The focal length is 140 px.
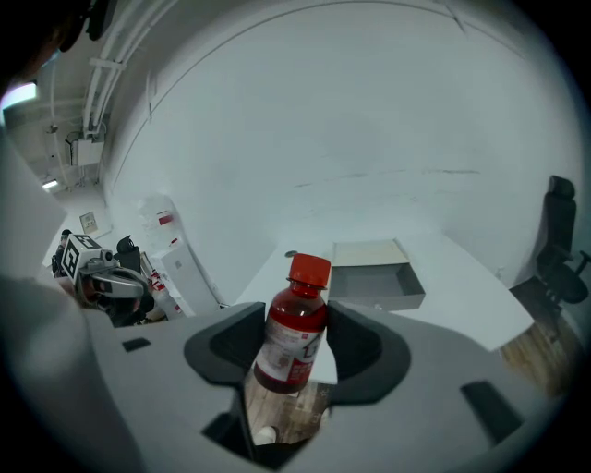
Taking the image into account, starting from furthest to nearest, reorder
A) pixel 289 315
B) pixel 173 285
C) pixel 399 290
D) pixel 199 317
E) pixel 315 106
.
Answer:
1. pixel 173 285
2. pixel 315 106
3. pixel 399 290
4. pixel 289 315
5. pixel 199 317

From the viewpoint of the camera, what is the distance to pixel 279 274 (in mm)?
495

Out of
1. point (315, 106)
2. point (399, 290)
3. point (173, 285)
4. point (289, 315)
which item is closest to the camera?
point (289, 315)

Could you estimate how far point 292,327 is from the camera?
0.287 feet

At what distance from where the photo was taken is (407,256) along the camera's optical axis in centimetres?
32.8

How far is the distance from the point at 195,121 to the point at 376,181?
1003 millimetres

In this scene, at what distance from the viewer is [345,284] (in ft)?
1.224

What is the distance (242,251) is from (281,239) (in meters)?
0.283

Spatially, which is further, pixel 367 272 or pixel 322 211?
pixel 322 211

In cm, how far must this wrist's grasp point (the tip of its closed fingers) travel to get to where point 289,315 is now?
1.6

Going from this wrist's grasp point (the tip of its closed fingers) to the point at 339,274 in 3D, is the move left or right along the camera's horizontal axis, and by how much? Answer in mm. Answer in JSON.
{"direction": "right", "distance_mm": 132}

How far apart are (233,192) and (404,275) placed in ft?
2.622

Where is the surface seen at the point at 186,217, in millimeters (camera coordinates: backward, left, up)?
(-834, 779, 122)

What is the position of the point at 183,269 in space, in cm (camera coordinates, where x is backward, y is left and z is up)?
(-87.0, 86.3, -26.3)

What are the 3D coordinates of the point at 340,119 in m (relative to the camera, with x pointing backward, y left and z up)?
(-0.442, -0.171, 0.453)

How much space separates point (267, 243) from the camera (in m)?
0.750

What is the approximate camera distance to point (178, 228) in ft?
2.952

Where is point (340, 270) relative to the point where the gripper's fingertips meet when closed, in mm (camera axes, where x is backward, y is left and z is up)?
(-275, -131, -49)

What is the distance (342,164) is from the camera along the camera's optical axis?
20.33 inches

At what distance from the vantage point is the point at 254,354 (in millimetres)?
83

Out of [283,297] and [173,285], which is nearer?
[283,297]

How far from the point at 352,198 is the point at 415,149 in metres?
0.334

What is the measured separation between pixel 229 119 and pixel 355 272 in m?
0.855

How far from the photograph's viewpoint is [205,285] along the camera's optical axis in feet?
3.402

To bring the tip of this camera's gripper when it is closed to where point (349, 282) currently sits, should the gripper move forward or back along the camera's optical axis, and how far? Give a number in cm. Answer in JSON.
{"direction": "forward", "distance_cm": 27.0}

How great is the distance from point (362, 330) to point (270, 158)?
0.662 metres
